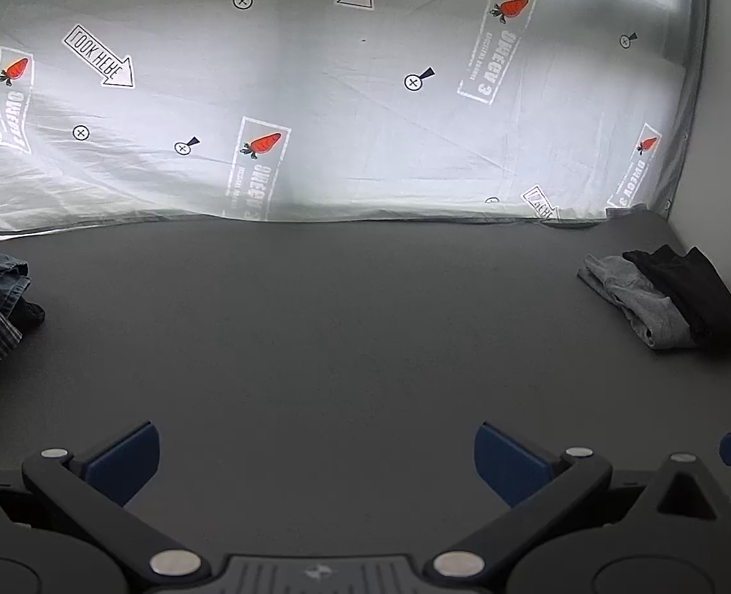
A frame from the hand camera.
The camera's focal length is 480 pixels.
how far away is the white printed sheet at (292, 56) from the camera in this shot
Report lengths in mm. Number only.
684
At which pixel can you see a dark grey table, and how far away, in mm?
(318, 332), 607 mm
